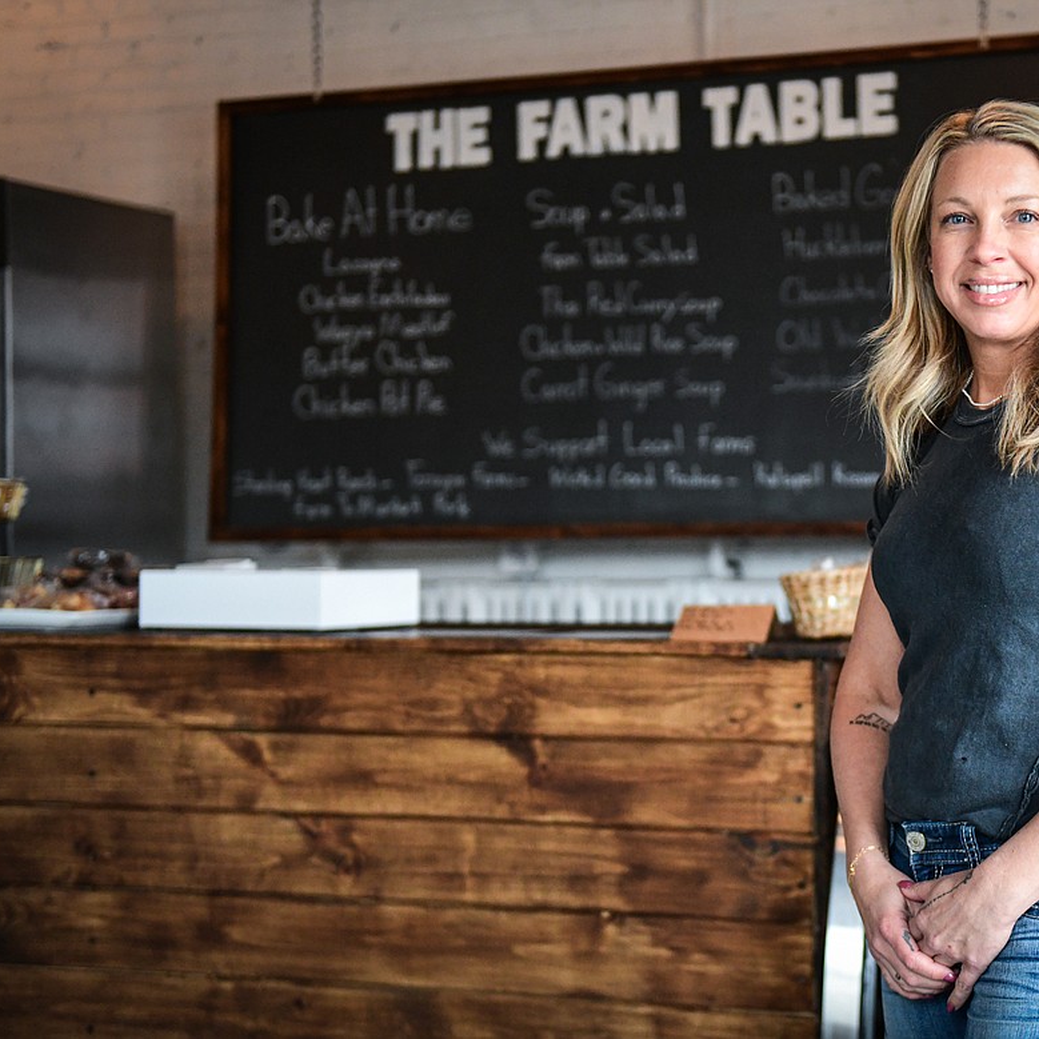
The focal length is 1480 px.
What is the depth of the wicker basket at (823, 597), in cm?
250.6
